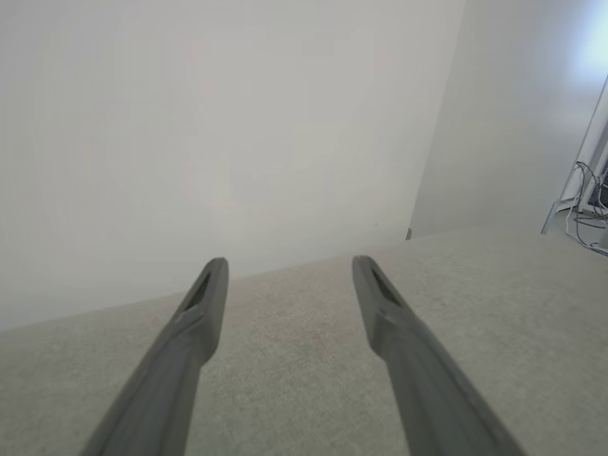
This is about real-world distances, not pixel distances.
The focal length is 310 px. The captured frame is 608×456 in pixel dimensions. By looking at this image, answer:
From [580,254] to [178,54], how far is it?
0.540 meters

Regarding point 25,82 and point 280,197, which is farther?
point 280,197

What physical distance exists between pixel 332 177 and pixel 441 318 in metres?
0.303

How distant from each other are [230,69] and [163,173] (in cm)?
14.4

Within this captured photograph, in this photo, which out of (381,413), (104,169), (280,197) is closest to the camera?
(381,413)

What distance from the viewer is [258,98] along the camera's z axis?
38.7 cm

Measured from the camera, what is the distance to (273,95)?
39.7 cm

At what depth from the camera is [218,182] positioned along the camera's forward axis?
0.400 meters

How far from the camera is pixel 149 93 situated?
316mm

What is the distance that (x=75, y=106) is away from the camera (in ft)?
0.935

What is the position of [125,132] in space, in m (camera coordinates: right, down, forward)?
(-0.189, -0.101, 0.319)

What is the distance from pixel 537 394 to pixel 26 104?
45.4 centimetres

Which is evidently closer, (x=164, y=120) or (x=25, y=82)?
(x=25, y=82)

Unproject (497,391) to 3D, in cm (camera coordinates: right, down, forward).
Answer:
(11.7, 9.9, 19.3)

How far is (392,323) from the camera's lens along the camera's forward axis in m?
0.077

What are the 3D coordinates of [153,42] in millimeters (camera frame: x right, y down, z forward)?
(-152, -188, 300)

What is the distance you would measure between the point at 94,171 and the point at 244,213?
0.189 metres

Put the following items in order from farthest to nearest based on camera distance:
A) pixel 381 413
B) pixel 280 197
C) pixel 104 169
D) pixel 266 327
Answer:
pixel 280 197
pixel 104 169
pixel 266 327
pixel 381 413

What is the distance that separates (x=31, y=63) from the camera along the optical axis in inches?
9.95

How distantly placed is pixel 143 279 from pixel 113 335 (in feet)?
0.601

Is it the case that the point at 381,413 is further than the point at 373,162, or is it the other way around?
the point at 373,162

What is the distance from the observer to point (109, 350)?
206 millimetres

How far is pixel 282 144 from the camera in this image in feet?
1.419
